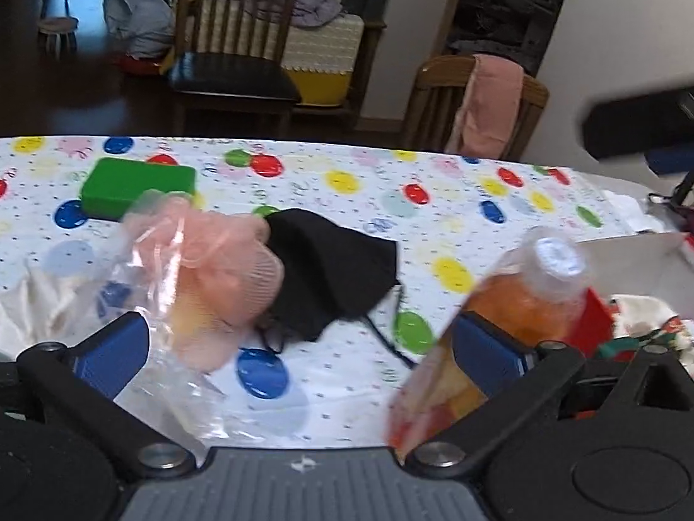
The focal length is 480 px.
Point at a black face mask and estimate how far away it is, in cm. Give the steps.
Position in the image: (332, 272)
Edge pixels: (324, 330), (333, 222)
Span in pixels = sqrt((333 - 324)^2 + (330 - 222)^2) = 108 px
Physical span ≈ 9.8 cm
Distance from the camera = focal length * physical span / span in pixels = 480 * 9.8 / 108 = 43.6 cm
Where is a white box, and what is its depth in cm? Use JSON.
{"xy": [685, 275], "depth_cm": 44.0}
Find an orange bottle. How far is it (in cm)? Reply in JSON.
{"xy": [527, 300], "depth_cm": 21.6}
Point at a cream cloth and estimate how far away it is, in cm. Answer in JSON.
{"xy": [4, 310], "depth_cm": 31.9}
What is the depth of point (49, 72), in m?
2.31
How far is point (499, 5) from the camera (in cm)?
336.3
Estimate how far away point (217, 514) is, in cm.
4.9
